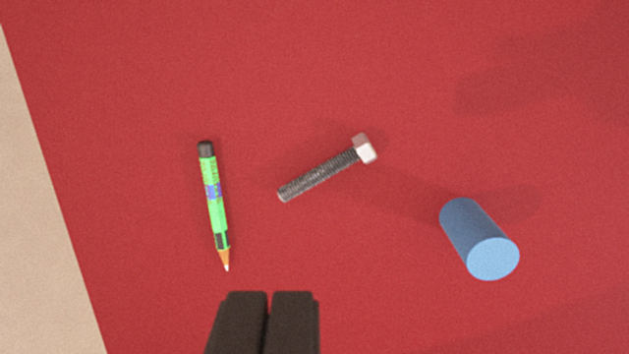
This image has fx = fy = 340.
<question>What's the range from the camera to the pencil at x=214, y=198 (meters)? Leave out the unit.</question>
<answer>0.207</answer>
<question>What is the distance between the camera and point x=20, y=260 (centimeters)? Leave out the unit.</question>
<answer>57.5</answer>
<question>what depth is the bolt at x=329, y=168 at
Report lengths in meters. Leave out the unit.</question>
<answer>0.195</answer>
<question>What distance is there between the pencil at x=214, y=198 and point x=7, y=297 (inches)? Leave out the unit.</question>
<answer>23.0</answer>
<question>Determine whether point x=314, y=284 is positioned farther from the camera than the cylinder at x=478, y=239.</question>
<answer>yes</answer>
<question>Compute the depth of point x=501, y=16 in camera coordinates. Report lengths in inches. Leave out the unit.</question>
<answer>6.8</answer>
